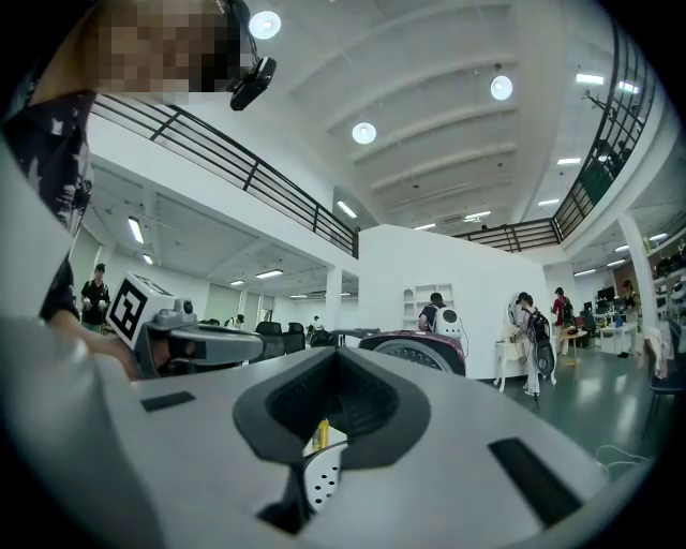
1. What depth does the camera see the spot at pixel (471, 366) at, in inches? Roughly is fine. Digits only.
86
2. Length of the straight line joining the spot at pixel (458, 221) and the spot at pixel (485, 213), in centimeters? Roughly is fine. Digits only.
125
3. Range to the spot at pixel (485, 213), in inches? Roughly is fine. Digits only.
213
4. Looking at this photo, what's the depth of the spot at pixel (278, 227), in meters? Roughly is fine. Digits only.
2.34
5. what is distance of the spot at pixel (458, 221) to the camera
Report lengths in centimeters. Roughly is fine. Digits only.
619
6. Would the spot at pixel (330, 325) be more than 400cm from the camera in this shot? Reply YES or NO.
NO.
